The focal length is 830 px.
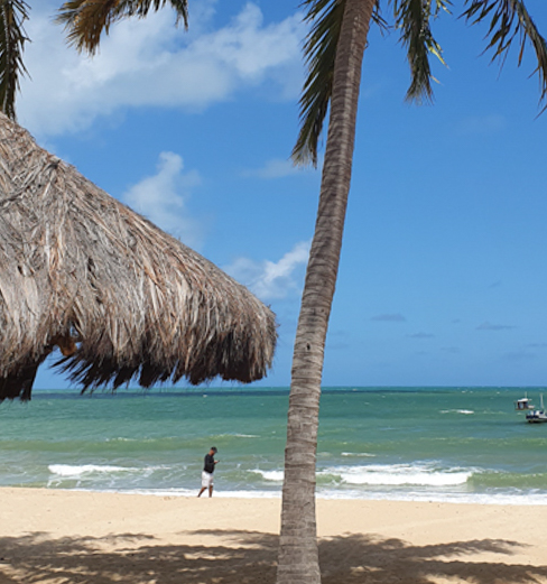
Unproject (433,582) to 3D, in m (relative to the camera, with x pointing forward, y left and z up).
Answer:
(8.98, -1.74, -3.15)

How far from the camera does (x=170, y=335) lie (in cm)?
326

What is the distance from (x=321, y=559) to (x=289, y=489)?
11.4ft

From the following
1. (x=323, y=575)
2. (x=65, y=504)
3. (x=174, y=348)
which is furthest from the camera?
(x=65, y=504)

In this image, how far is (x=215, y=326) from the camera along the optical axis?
351 cm

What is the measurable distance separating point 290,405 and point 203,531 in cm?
640

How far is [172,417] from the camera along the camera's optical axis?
6596cm

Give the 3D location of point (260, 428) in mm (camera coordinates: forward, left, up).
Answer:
(52240, 788, -8583)

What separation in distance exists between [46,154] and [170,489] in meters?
20.5

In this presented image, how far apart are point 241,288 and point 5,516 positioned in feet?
40.0

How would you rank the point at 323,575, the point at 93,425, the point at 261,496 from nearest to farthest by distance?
1. the point at 323,575
2. the point at 261,496
3. the point at 93,425

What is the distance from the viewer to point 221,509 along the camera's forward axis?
16.1m

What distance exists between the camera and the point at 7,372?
9.63 feet

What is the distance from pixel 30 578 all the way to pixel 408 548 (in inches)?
190

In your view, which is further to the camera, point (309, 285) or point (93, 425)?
point (93, 425)

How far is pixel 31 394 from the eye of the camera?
447 cm

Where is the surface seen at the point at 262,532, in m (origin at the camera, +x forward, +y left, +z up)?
(12.76, 0.16, -3.69)

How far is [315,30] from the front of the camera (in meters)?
9.51

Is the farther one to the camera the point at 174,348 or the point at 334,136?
the point at 334,136

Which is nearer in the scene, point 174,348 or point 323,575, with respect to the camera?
point 174,348

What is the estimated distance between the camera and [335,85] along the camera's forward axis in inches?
301

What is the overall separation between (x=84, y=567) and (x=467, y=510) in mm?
8161

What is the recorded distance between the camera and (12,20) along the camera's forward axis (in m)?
9.46
